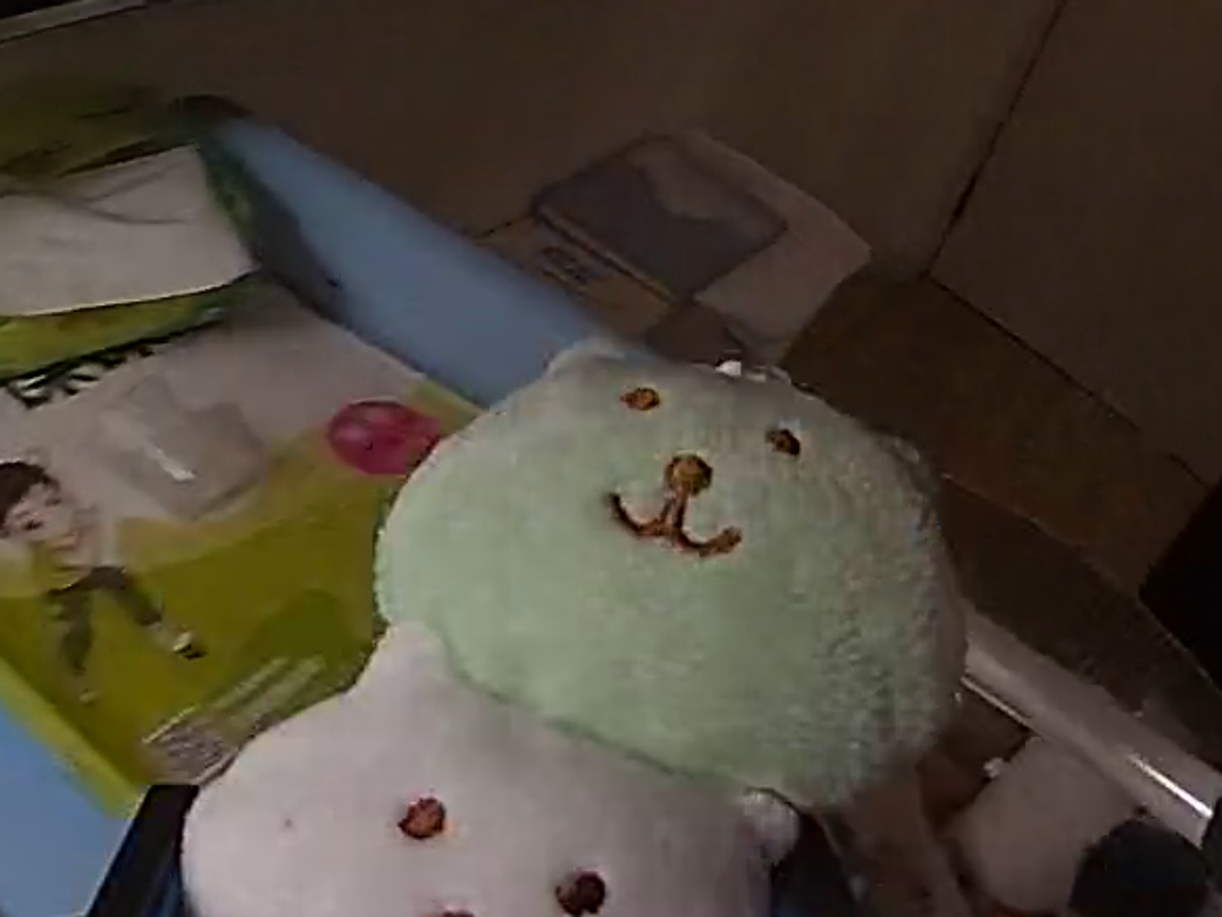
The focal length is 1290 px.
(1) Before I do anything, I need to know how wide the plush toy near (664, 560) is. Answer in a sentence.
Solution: It's about 0.054 metres across.
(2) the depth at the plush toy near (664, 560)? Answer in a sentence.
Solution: The depth is 0.114 metres.
